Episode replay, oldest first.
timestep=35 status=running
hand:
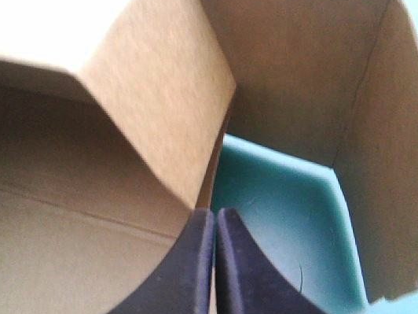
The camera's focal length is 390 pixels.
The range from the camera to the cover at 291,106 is 10.6 inches.
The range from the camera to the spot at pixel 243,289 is 3.1 inches.
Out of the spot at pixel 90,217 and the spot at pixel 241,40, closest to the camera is the spot at pixel 241,40.
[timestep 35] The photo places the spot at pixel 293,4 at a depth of 7.9 inches.
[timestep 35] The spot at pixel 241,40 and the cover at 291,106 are 2.5 inches apart.
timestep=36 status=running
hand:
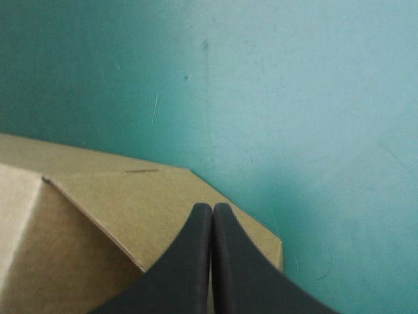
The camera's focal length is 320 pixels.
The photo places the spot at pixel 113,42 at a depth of 13.5 inches.
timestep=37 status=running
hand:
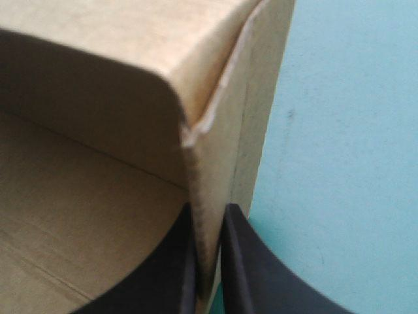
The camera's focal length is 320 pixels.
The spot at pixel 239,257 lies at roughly 3.2 inches from the camera.
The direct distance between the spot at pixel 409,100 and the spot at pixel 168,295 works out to 10.5 inches.
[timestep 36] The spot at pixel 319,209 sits 10.9 inches from the camera.
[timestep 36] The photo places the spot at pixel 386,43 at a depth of 11.1 inches.
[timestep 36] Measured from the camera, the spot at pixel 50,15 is 14.3 inches away.
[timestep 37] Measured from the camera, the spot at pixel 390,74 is 10.9 inches away.
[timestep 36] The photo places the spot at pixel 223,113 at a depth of 12.1 inches.
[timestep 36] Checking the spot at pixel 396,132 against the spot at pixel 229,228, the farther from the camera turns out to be the spot at pixel 396,132.
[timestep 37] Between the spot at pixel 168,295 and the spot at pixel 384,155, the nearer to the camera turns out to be the spot at pixel 168,295.
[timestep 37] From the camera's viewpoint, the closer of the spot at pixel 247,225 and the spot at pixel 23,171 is the spot at pixel 247,225.
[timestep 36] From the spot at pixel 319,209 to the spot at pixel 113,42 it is 10.3 inches.
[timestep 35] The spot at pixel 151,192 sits 13.3 inches from the camera.
